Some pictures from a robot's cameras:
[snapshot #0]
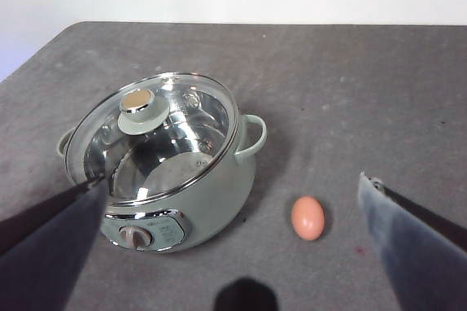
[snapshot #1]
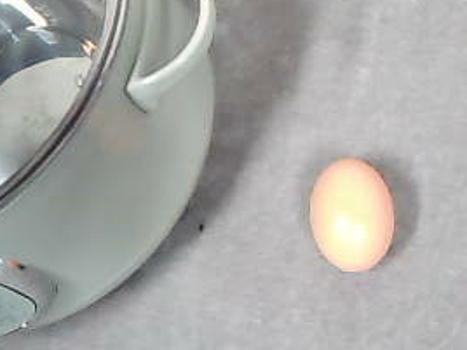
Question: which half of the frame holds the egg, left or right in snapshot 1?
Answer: Right.

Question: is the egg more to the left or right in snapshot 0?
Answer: Right.

